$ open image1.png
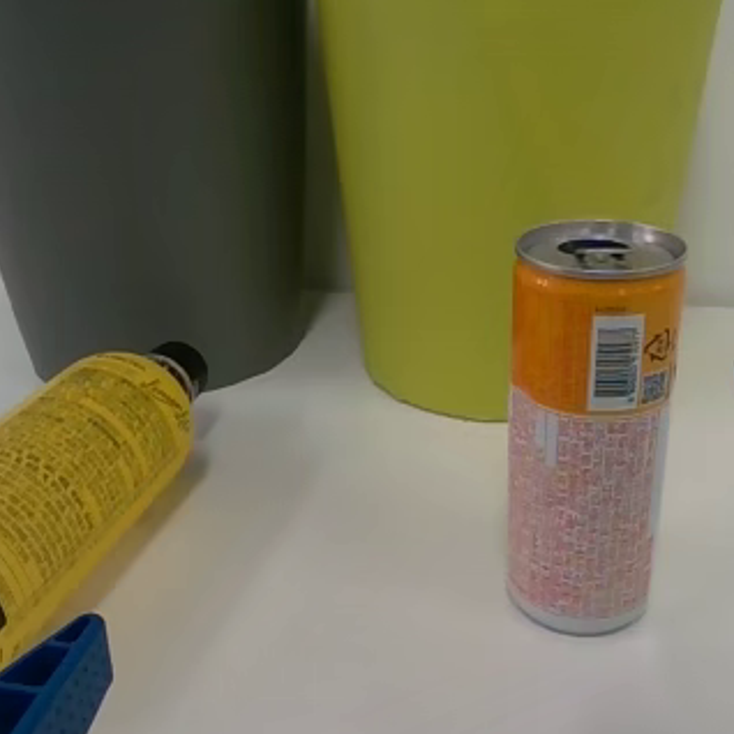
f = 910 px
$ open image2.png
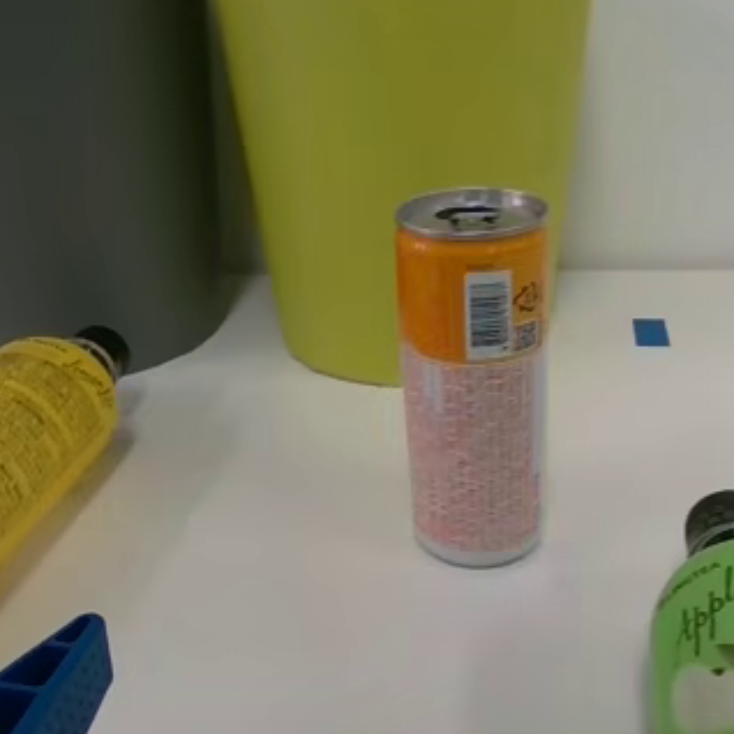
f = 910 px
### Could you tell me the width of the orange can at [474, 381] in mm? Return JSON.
{"result_mm": 49}

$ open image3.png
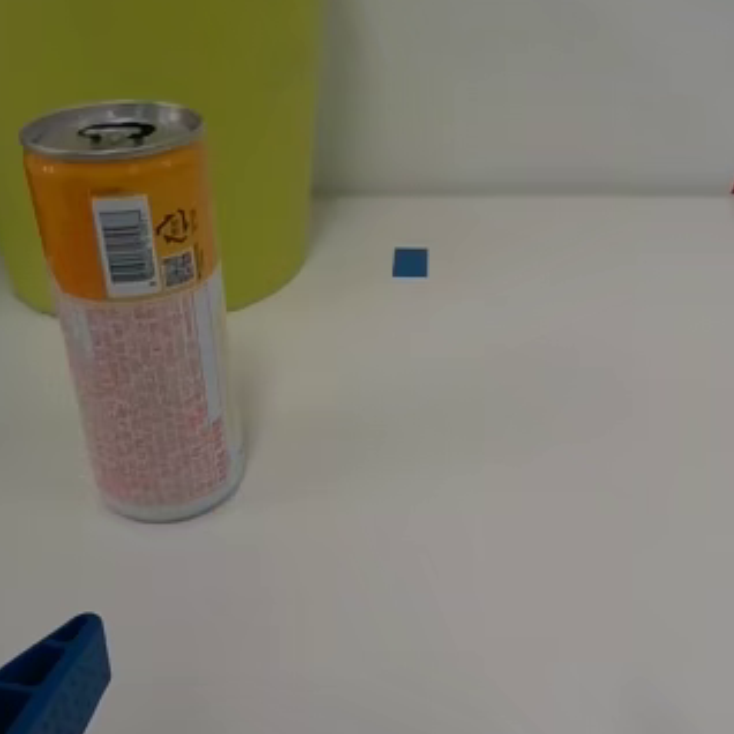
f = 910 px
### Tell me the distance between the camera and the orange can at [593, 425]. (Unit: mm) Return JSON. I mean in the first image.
{"result_mm": 272}

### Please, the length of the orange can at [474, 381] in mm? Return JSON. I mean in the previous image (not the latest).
{"result_mm": 138}

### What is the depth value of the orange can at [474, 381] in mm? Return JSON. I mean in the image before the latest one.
{"result_mm": 303}

